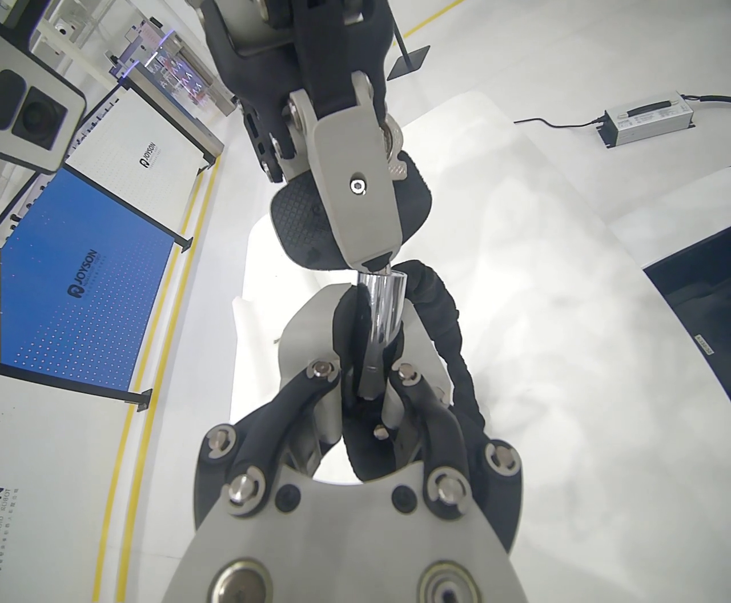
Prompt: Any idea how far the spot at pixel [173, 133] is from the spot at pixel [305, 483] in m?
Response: 4.11 m

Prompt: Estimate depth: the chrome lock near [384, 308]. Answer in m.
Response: 0.10 m

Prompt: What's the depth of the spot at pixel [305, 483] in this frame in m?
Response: 0.06 m

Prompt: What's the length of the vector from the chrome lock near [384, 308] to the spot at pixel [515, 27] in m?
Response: 2.45 m

